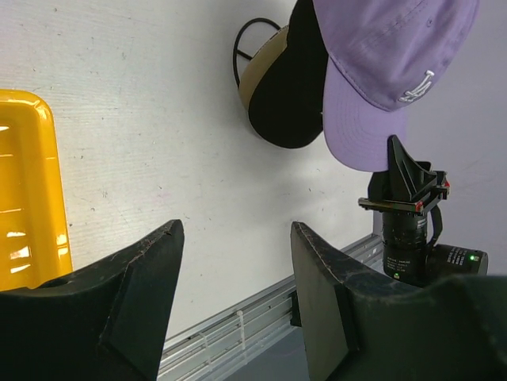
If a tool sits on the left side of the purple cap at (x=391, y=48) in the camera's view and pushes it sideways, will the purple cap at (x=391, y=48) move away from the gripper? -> yes
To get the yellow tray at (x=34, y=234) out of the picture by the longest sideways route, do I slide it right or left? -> right
